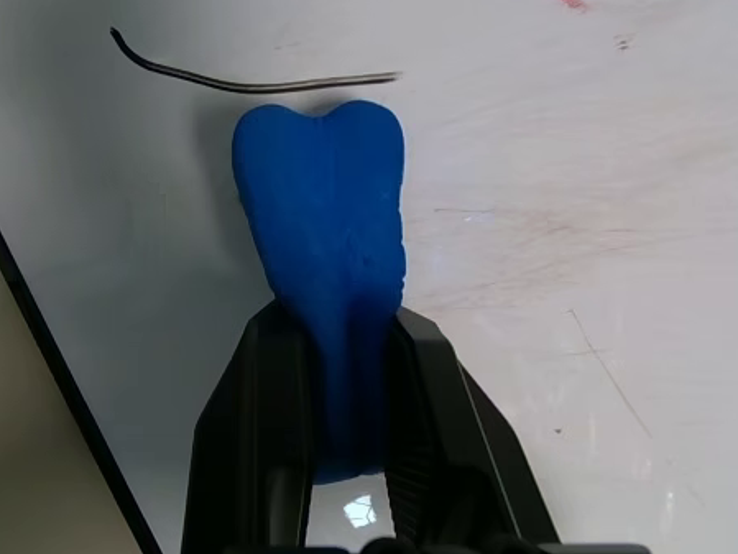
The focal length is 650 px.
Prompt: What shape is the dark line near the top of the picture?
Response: It is a mostly flat line that curves upward at its left end.

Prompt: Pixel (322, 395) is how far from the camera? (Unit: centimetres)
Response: 11.0

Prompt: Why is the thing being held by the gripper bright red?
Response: The thing in the gripper isn't red; it is blue.

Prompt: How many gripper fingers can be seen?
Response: Two fingers

